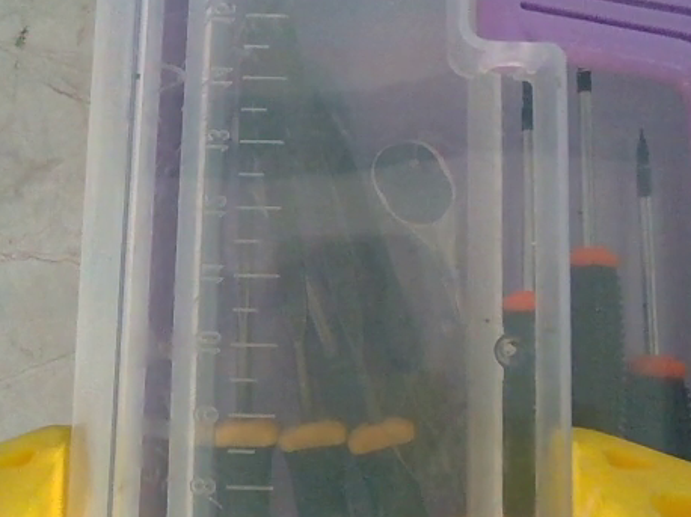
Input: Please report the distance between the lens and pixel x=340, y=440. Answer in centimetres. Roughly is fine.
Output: It's roughly 11 centimetres from the lens.
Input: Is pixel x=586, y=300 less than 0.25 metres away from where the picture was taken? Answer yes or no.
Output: yes
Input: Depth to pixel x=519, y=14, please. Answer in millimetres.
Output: 120 millimetres.
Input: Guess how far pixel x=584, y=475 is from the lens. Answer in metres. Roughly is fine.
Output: 0.09 metres or so.
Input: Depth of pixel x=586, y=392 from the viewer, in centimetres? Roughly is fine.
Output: About 12 centimetres from the camera.
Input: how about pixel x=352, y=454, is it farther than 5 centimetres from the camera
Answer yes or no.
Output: yes
